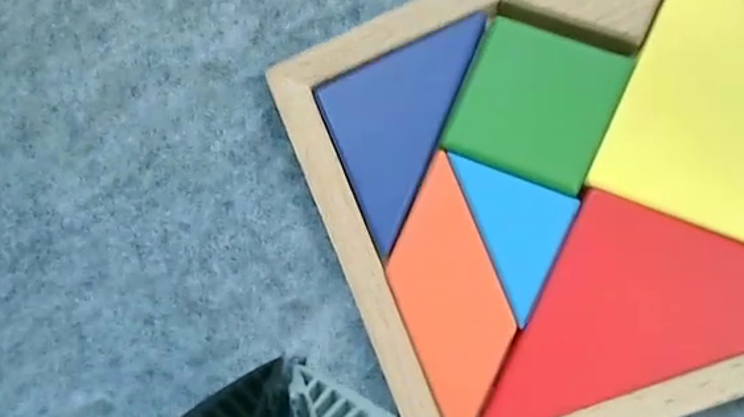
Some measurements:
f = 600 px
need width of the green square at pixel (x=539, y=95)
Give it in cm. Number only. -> 3.4
